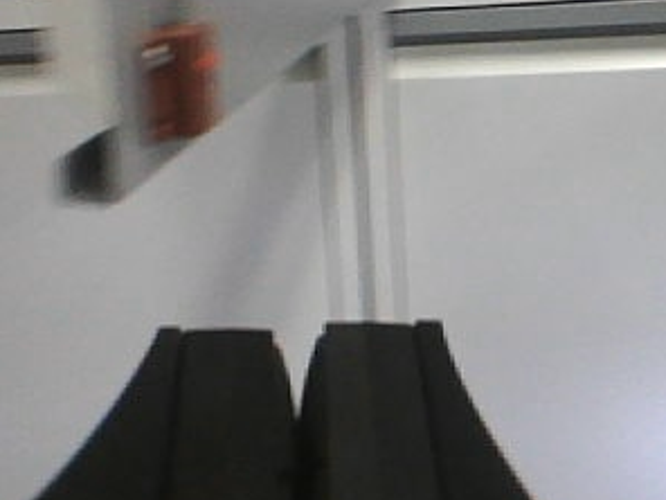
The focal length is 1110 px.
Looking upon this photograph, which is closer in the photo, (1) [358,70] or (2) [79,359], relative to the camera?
(1) [358,70]

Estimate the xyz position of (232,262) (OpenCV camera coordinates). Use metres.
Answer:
(-0.074, 0.009, 0.832)

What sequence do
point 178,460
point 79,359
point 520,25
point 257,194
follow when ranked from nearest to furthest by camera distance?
point 178,460 < point 520,25 < point 257,194 < point 79,359

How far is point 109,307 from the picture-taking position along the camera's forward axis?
0.861m

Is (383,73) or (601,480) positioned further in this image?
(601,480)

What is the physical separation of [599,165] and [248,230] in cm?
25.4

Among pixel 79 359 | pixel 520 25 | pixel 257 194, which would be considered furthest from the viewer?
pixel 79 359

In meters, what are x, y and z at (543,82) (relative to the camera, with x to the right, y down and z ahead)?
(0.142, -0.113, 0.747)

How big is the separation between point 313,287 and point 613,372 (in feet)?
0.727

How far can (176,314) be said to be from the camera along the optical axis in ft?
2.798

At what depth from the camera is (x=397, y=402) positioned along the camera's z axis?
0.103 metres

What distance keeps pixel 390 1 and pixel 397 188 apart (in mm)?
134

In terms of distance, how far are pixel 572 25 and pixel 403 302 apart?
0.754 feet

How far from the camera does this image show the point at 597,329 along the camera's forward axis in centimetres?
80.7

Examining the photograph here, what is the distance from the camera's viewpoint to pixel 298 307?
83.8 centimetres

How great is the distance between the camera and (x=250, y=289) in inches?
33.01

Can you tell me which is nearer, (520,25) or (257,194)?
(520,25)

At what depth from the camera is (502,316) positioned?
81.4cm

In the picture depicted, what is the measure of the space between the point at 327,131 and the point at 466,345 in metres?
0.180

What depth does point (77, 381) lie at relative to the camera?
891 millimetres

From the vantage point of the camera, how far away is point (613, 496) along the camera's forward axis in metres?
0.856

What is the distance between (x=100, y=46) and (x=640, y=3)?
1.626ft

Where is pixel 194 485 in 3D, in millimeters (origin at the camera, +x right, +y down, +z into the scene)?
(-11, 19, 93)
